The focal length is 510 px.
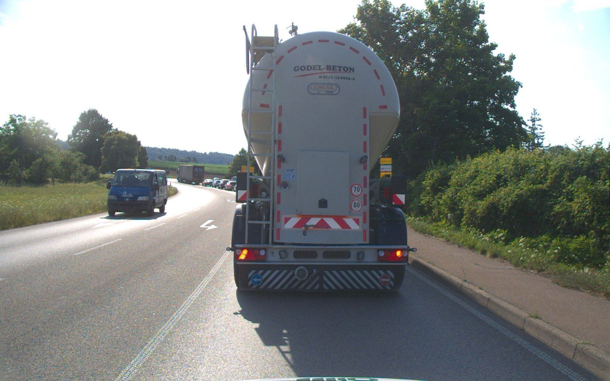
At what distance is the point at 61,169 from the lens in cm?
6984

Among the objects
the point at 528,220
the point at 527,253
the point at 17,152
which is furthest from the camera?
the point at 17,152

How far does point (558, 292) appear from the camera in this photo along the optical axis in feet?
23.6

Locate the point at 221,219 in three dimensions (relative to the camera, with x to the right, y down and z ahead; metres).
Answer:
(-3.93, 1.38, 22.86)

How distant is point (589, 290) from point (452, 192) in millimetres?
9762

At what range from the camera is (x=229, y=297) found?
7030 millimetres

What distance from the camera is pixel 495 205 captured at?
12875 mm

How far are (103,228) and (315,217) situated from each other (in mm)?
12568

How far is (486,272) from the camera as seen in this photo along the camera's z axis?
883cm

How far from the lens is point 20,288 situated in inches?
293

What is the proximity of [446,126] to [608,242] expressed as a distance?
20.6 meters

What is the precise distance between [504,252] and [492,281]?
2907 mm

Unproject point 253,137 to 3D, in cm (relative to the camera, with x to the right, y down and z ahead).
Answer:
(-90, -76, 822)

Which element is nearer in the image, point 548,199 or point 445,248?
point 548,199

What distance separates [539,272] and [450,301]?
2.79 meters

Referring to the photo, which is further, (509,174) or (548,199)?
(509,174)

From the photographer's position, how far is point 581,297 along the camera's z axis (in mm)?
6833

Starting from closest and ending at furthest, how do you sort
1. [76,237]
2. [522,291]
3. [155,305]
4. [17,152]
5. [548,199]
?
1. [155,305]
2. [522,291]
3. [548,199]
4. [76,237]
5. [17,152]

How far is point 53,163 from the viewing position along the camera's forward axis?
64.6 meters

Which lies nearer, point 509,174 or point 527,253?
point 527,253

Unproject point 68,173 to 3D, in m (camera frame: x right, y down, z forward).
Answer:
(-34.00, -1.89, 72.35)

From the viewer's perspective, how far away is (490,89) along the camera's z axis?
2670 centimetres

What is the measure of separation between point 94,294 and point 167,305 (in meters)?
1.35
